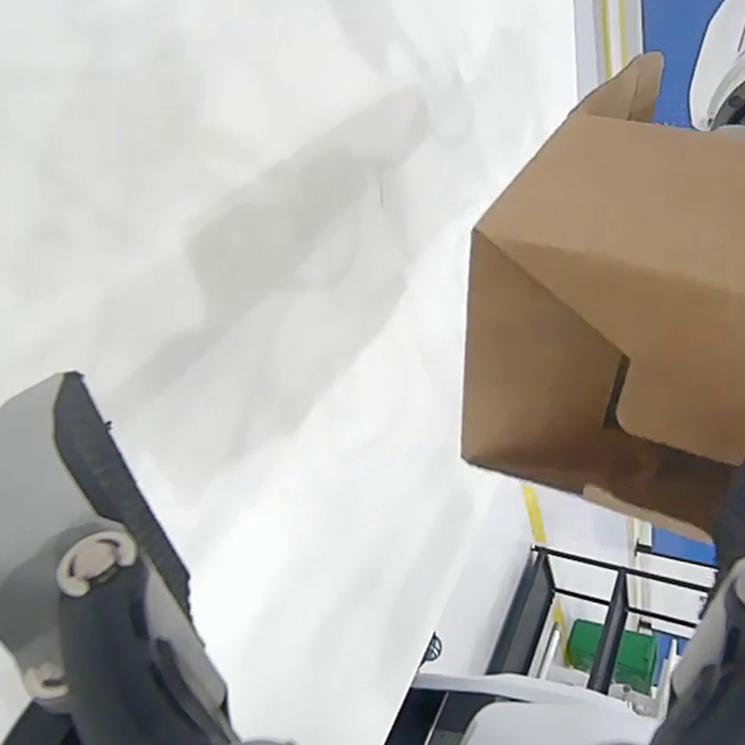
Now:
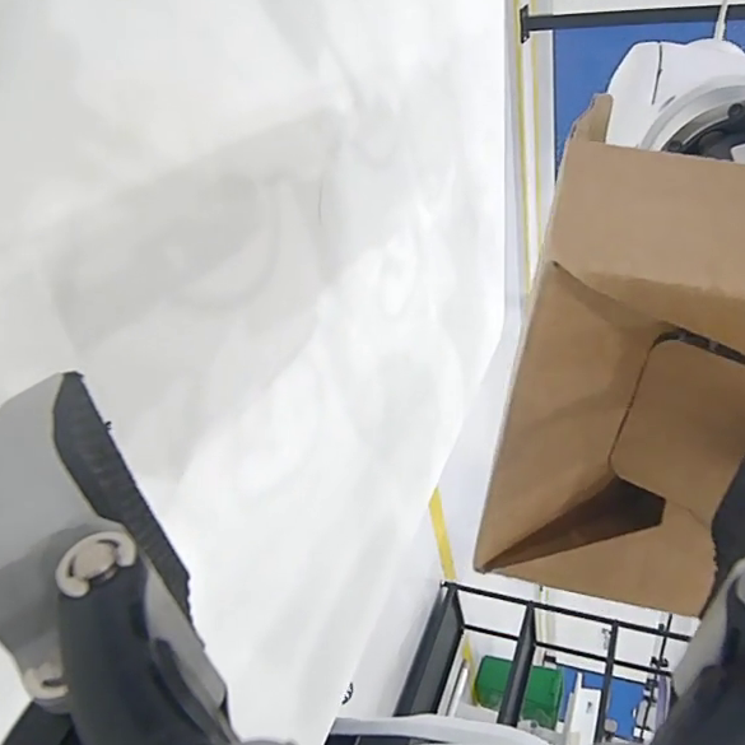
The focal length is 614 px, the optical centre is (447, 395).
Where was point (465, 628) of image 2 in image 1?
[556, 591]
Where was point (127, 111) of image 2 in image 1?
[214, 125]
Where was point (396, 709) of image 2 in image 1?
[488, 667]
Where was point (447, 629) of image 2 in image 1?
[538, 592]
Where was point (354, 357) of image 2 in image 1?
[432, 332]
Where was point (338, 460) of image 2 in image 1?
[419, 430]
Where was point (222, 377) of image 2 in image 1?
[308, 358]
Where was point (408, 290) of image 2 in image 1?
hidden
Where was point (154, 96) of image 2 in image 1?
[237, 107]
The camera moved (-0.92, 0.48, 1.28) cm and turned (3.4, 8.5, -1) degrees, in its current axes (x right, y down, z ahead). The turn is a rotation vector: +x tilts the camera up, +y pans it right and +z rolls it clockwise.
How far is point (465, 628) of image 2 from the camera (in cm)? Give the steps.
In image 1: (556, 591)
Lens distortion: small
Without the rotation = (556, 591) rotated by (-3.4, -8.5, 1) degrees = (461, 630)
Parallax in x = 461 - 465 = -4 px, too small to triangulate
Depth ≈ 274.8 cm
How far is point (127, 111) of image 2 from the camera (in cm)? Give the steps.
In image 1: (214, 125)
Lens distortion: too large to triangulate
Depth ≈ 17.4 cm
